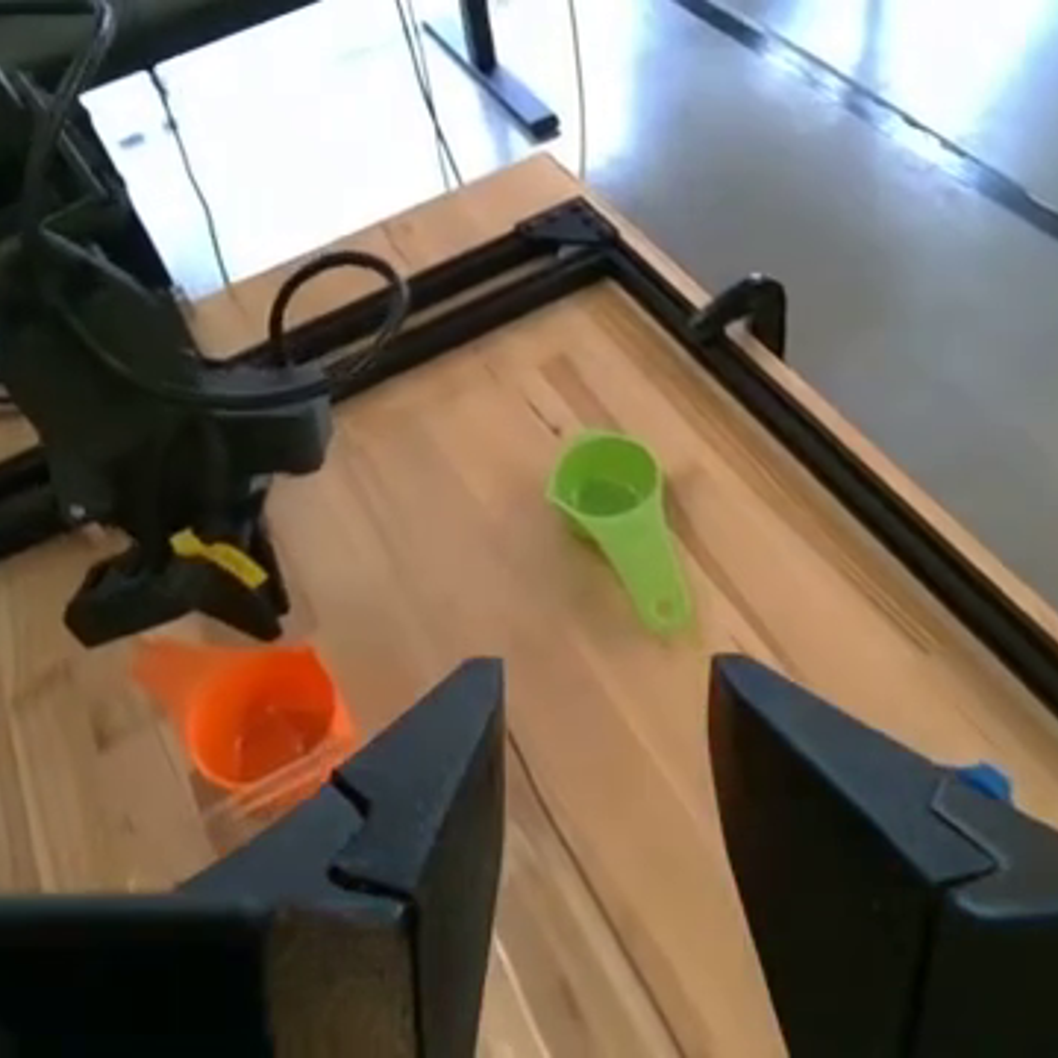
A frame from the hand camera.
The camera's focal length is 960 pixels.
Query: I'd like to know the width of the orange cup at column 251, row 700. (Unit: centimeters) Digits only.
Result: 9.3
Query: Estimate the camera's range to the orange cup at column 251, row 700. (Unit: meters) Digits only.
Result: 0.515
